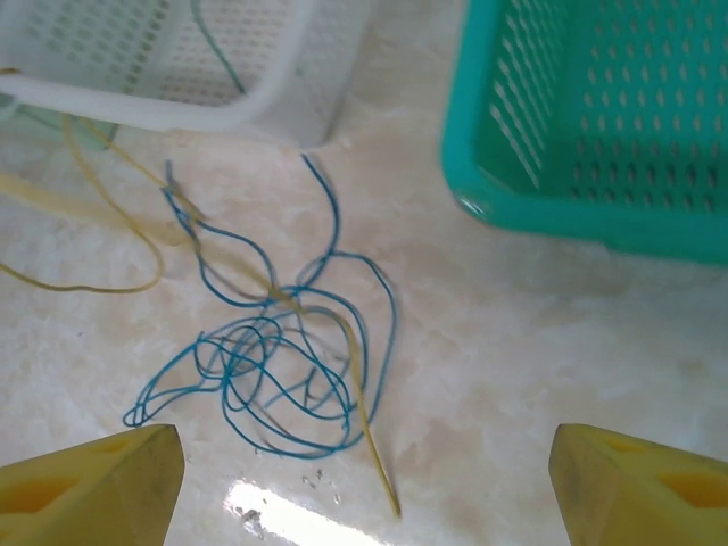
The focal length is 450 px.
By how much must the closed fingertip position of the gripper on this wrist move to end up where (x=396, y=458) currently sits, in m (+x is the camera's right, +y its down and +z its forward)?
(0.018, 0.067, 0.159)

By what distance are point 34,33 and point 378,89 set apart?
0.829 ft

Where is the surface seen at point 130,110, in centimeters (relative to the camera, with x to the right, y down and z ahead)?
(-12.6, -9.0, 23.9)

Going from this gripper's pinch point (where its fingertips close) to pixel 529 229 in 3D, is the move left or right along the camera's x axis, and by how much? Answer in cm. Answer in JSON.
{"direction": "right", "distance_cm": 5.6}

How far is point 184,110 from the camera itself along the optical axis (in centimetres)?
22.4

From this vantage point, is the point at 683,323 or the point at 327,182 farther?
the point at 327,182

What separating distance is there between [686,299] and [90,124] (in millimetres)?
449

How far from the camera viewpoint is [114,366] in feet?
1.128

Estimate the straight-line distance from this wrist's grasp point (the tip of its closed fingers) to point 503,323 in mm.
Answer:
173

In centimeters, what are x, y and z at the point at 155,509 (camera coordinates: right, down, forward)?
(-3.9, 4.4, 8.4)

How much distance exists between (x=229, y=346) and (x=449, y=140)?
0.214 m

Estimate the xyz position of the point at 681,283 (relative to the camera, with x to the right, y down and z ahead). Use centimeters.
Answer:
(15.9, 0.3, 22.2)

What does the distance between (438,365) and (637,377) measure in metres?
0.100

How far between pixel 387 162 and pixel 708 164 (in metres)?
0.176

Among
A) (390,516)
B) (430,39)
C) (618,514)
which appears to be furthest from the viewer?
(430,39)

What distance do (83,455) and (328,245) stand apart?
231 mm

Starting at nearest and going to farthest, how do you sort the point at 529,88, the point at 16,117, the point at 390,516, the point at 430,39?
the point at 529,88 → the point at 390,516 → the point at 430,39 → the point at 16,117

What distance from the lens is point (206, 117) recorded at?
0.715ft

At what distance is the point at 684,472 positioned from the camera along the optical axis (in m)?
0.070

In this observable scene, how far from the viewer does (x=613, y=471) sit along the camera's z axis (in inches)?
2.81

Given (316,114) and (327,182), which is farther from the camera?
(327,182)

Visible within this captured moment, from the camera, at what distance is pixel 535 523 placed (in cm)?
22.2

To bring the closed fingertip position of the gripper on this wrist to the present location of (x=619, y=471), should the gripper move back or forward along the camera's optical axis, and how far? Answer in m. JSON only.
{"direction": "back", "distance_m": 0.024}

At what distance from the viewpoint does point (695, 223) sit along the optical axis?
0.133m

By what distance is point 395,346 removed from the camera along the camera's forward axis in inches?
10.54

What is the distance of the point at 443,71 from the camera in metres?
0.297
